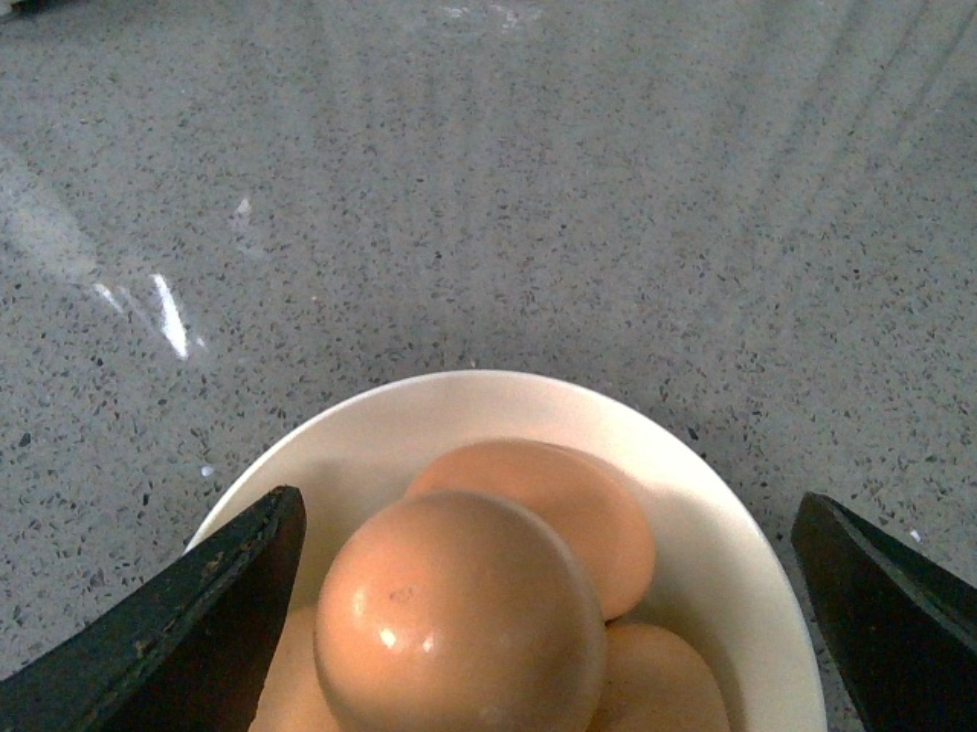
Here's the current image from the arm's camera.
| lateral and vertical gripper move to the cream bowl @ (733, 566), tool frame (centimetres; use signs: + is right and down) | (4.0, 2.2) |
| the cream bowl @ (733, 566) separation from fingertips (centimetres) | 4.7 |
